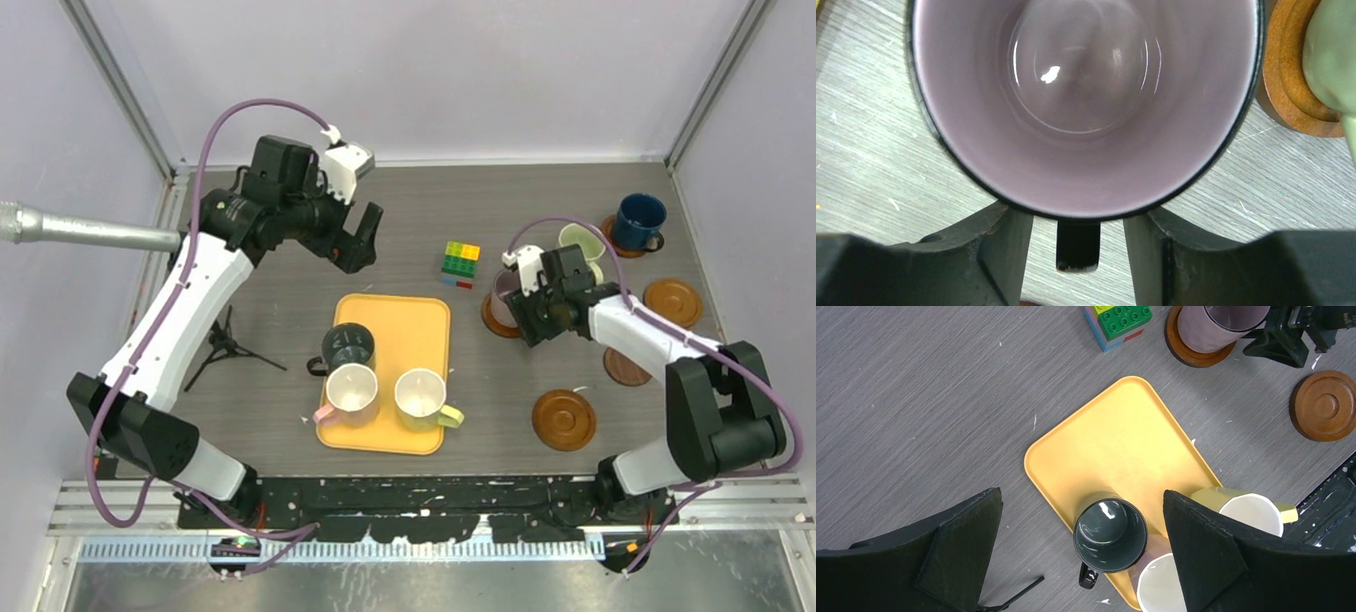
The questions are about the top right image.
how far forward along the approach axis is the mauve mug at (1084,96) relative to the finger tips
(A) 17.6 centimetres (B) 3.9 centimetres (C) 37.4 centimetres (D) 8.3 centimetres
B
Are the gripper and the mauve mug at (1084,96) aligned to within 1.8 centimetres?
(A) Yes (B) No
B
